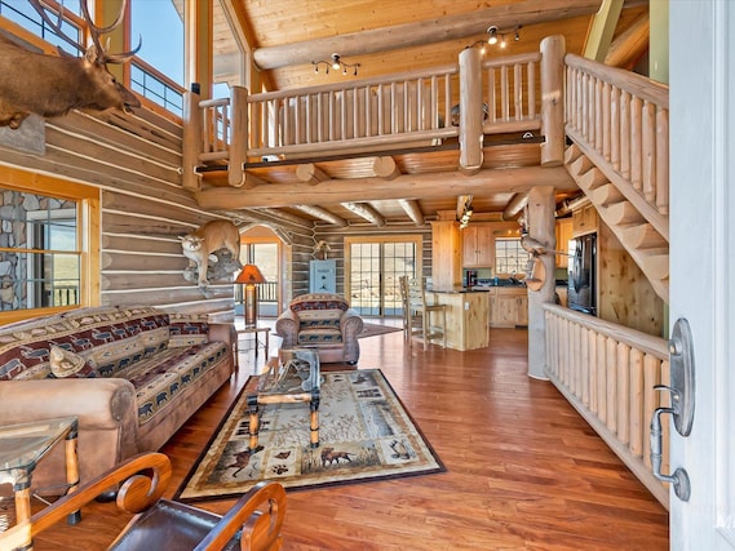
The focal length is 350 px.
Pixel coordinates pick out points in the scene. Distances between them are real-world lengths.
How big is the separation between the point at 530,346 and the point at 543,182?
1822 millimetres

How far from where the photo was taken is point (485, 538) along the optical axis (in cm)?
160

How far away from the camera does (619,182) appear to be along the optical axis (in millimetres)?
2243

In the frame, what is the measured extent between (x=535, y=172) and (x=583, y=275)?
1655 mm

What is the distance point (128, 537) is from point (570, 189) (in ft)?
14.6

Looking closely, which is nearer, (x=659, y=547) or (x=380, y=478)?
(x=659, y=547)

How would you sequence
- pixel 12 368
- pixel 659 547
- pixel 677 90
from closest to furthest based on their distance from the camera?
1. pixel 677 90
2. pixel 659 547
3. pixel 12 368

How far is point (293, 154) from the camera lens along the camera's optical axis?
4177mm

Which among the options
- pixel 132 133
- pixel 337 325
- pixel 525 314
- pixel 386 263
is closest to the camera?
pixel 132 133

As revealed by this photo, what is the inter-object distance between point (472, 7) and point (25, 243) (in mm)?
5932

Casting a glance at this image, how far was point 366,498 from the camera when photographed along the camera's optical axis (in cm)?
188

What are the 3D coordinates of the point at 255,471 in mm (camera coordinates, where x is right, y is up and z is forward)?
(-684, -1199, 2134)

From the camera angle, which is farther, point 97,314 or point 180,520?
point 97,314

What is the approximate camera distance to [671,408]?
2.11 ft

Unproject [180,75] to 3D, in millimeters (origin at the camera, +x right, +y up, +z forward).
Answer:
(-2395, 2567, 4490)

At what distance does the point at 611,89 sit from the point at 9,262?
4628 millimetres

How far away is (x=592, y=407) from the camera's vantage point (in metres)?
2.55

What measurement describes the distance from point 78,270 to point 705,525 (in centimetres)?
425

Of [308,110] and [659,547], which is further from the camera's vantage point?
[308,110]

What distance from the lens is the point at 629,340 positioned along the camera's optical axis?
1.99 m

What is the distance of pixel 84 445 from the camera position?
1.85 metres

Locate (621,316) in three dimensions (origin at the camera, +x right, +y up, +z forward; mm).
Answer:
(2841, -461, 3851)

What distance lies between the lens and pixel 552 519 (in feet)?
5.61
